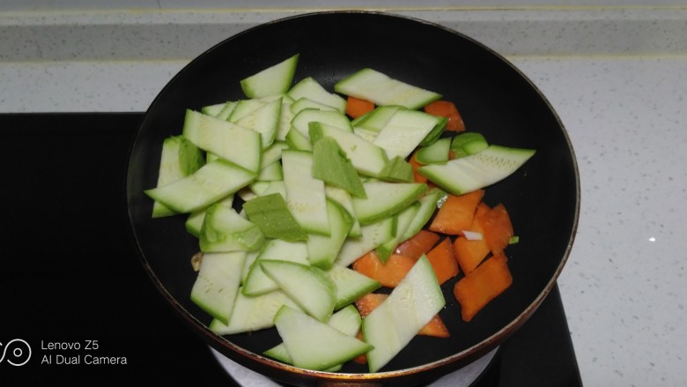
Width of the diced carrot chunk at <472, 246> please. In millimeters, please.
roughly 21 mm
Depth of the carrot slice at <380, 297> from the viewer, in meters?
roughly 0.478 m
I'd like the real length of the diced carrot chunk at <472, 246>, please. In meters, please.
roughly 0.043 m
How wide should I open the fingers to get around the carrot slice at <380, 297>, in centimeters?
roughly 2.8 cm
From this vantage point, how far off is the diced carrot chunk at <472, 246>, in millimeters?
roughly 489 mm
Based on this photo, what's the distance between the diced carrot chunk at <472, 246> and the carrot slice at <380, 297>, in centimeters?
roughly 6.3 cm
